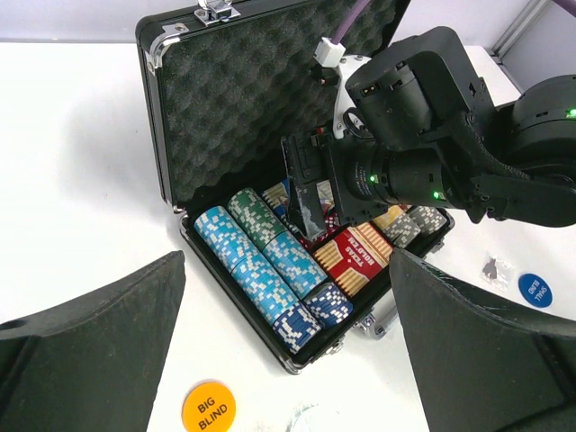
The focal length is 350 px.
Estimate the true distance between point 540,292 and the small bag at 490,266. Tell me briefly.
As the crow flies, point 540,292 to the small bag at 490,266 is 3.0 inches.
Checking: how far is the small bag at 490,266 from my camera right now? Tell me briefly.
The distance between the lens and the small bag at 490,266 is 19.2 inches.
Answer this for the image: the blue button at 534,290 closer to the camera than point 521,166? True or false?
False
